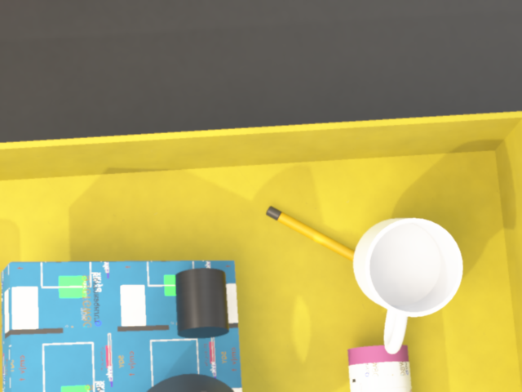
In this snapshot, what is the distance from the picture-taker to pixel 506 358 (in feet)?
3.310

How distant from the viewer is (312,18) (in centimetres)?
108.2

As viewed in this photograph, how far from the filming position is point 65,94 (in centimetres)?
106.6

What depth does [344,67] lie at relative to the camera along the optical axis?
3.514 ft

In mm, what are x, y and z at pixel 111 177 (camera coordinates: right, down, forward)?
(-145, -18, 1045)

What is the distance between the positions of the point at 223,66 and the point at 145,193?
150 millimetres

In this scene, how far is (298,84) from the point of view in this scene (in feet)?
3.502

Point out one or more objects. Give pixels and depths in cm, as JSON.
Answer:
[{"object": "cylinder", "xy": [201, 303], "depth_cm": 90.7}]

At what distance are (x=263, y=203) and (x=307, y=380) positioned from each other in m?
0.173

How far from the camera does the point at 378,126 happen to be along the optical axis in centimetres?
93.5

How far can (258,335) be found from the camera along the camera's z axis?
1014 millimetres

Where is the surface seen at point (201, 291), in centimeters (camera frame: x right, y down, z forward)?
(-5.1, 8.1, 91.1)

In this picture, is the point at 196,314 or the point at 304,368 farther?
the point at 304,368

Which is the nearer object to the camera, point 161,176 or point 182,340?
point 182,340

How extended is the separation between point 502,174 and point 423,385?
0.699 ft

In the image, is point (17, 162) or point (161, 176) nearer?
point (17, 162)

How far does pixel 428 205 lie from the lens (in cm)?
103.9

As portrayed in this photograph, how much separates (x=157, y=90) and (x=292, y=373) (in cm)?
30.7
